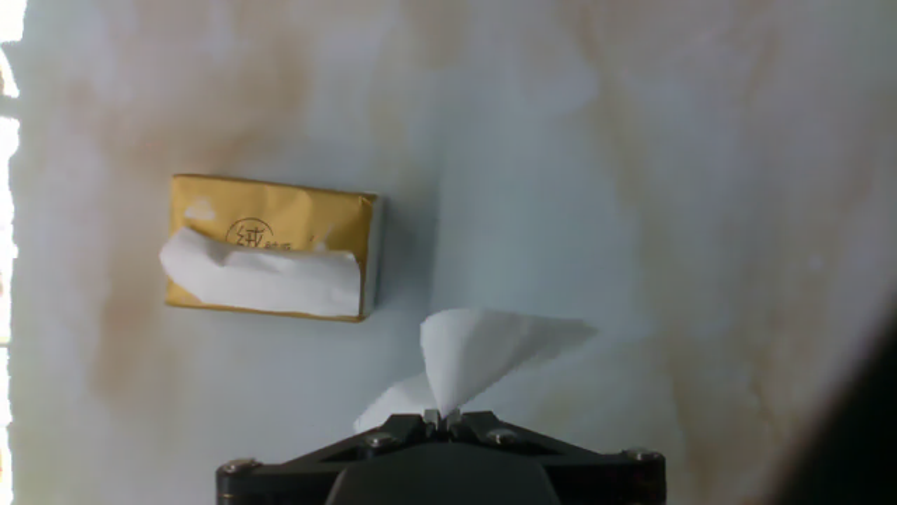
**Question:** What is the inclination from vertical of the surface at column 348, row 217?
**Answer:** 77 degrees

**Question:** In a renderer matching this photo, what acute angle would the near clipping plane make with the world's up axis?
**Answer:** 85 degrees

